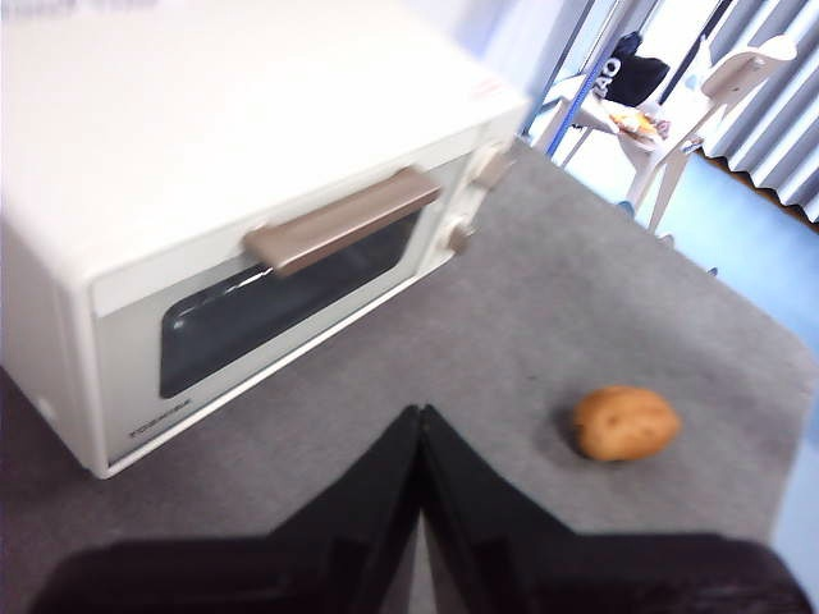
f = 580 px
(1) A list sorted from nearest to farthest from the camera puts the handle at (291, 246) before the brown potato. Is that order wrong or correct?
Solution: correct
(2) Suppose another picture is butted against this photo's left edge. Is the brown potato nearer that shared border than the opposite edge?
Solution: no
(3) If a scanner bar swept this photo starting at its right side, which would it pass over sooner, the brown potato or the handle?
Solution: the brown potato
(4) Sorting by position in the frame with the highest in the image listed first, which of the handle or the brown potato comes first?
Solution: the handle
